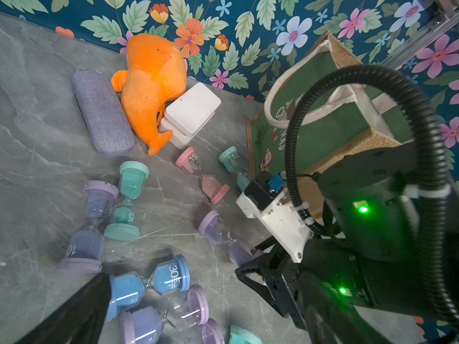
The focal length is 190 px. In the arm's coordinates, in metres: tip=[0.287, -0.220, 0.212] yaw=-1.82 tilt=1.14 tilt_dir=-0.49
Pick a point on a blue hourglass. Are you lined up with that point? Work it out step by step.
Blue hourglass: pixel (150, 283)
Going straight down, the gripper lands at: (138, 301)
Error right in the picture: about 0.013 m
Error up in the picture: about 0.019 m
Picture right, in the arm's axes = (cos(yaw), sin(yaw)) = (cos(-1.82), sin(-1.82)) = (-0.247, -0.969)
Picture up, in the arm's axes = (-sin(yaw), cos(yaw)) = (0.969, -0.247)
Move = error right * picture right + error up * picture up = 0.013 * (-0.247, -0.969) + 0.019 * (0.969, -0.247) = (0.015, -0.017) m
Goal = tip + move = (0.287, -0.220) + (0.015, -0.017) = (0.302, -0.237) m
Distance to move = sqrt(0.015^2 + (-0.017)^2) = 0.023 m
Lined up (within 0.02 m)? 0.023 >= 0.02, so no
